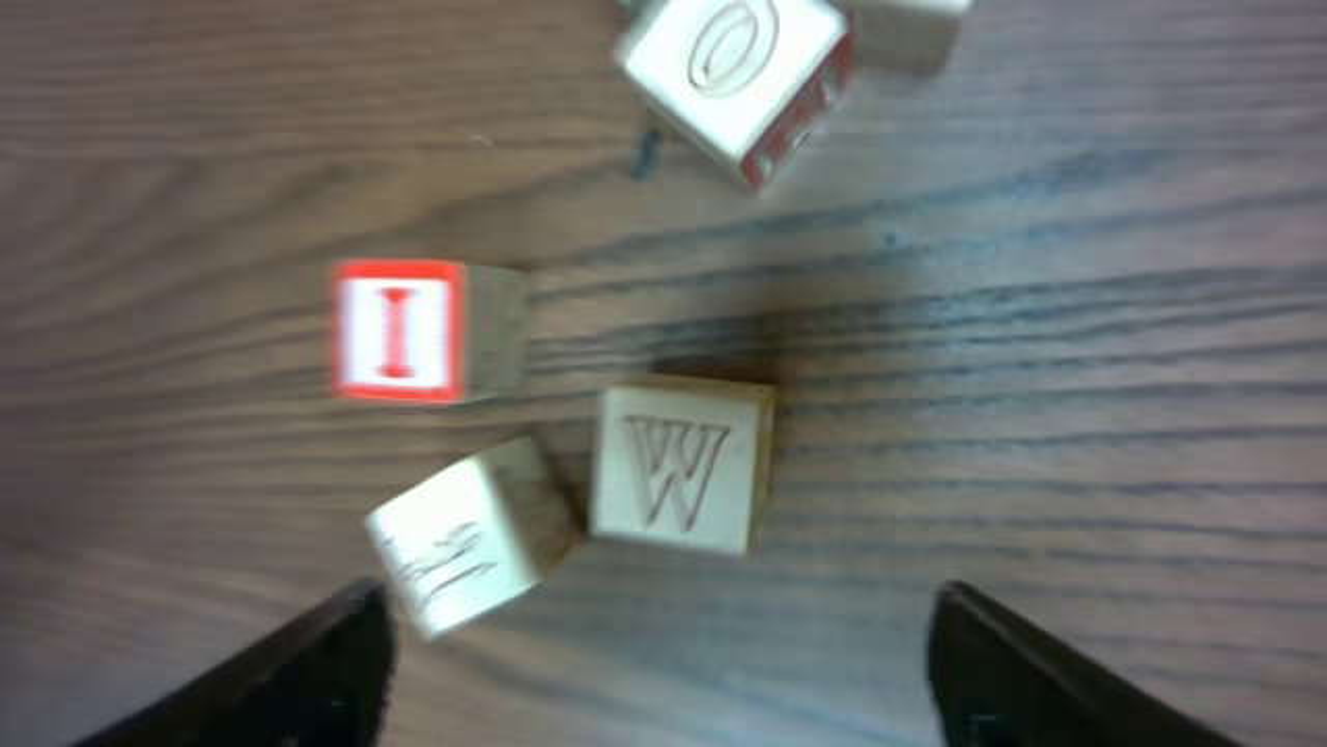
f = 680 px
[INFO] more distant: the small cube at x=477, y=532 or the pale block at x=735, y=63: the small cube
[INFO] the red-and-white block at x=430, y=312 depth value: 14 centimetres
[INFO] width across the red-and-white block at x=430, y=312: 4 centimetres
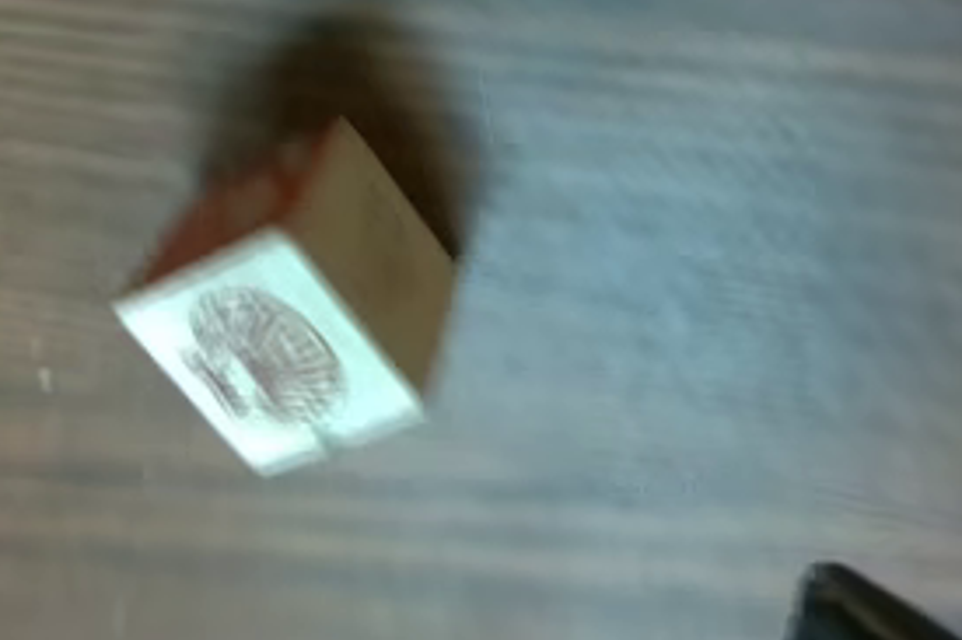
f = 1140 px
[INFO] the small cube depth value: 13 centimetres
